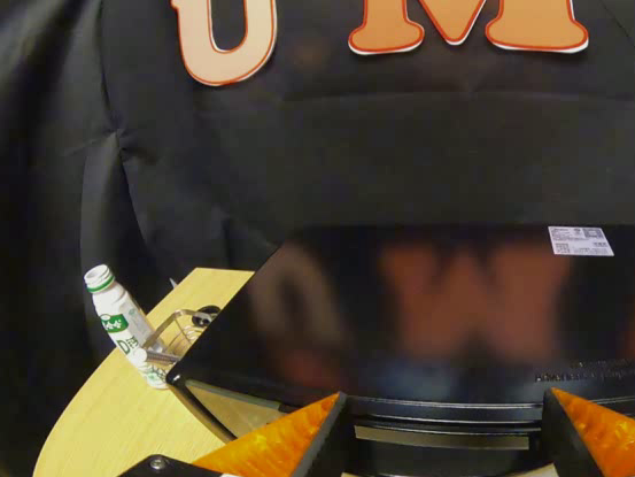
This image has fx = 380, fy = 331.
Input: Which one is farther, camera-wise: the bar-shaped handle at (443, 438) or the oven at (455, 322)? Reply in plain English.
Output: Seen from the camera, of the bar-shaped handle at (443, 438) and the oven at (455, 322) the further one is the oven.
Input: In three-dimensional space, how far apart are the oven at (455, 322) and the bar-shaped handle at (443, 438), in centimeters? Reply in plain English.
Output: The vector from the oven at (455, 322) to the bar-shaped handle at (443, 438) has a length of 7.0 centimeters.
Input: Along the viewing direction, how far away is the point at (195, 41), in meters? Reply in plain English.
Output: From where the picture was taken, the point at (195, 41) is about 0.631 meters away.
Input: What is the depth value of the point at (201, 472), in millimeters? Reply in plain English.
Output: The range from the camera to the point at (201, 472) is 78 millimeters.
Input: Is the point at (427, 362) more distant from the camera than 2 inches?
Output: yep
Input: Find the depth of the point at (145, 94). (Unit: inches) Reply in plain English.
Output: The point at (145, 94) sits 30.1 inches from the camera.
